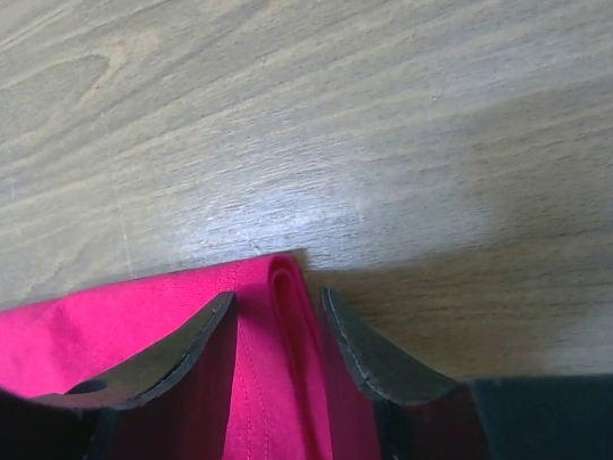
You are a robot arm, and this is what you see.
Q1. Range to pixel (59, 274), in mm? Use a full sentence.
A1. Measured from the camera, pixel (59, 274) is 212 mm away.

Q2. quick check: pixel (257, 128) or pixel (106, 329) closer to cam? Use a full sentence.
A2. Checking pixel (257, 128) against pixel (106, 329), the one with less depth is pixel (257, 128).

Q3. How far into the scene is pixel (499, 310), counting from the camera, in mm? Use a full sentence.
A3. From the lens, pixel (499, 310) is about 133 mm away.

Q4. Depth of pixel (373, 361) from the viewer, in mm? Use a full sentence.
A4. Measured from the camera, pixel (373, 361) is 86 mm away.

Q5. Estimate the real-world distance between pixel (373, 361) and pixel (59, 274). Give it in mm. Use a full sentence.
A5. From pixel (373, 361) to pixel (59, 274) it is 183 mm.

Q6. What depth does the camera see pixel (212, 221) at, in mm? Use a full sentence.
A6. Pixel (212, 221) has a depth from the camera of 172 mm.

